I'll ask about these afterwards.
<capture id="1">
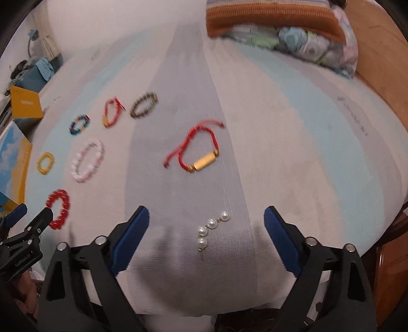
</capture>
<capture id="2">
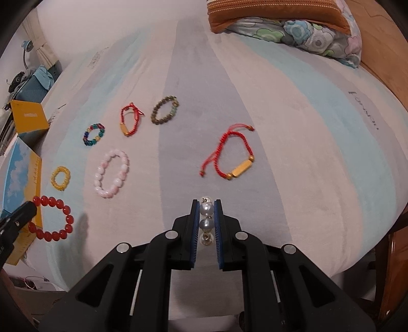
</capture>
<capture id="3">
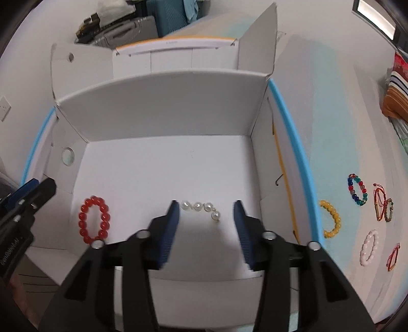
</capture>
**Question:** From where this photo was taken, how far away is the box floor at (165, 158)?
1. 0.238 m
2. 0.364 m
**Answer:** 1. 0.238 m

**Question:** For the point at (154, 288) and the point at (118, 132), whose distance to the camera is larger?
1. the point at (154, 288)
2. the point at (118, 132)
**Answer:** 2. the point at (118, 132)

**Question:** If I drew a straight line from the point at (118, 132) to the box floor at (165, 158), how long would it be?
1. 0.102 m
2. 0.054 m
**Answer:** 1. 0.102 m

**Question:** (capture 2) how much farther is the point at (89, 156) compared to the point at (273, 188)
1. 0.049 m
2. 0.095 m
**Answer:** 1. 0.049 m

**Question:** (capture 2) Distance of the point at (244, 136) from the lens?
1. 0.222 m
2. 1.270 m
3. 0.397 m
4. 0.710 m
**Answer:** 1. 0.222 m

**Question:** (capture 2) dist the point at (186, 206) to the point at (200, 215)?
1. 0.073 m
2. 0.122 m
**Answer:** 1. 0.073 m

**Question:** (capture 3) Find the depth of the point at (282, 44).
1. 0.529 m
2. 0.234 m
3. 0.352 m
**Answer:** 1. 0.529 m

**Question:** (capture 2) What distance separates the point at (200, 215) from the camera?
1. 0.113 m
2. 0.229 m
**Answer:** 1. 0.113 m

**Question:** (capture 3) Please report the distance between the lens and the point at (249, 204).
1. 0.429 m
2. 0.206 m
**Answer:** 2. 0.206 m

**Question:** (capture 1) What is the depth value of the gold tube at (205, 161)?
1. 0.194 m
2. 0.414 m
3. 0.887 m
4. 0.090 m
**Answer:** 1. 0.194 m

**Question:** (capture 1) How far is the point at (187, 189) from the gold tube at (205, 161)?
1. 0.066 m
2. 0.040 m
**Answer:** 2. 0.040 m

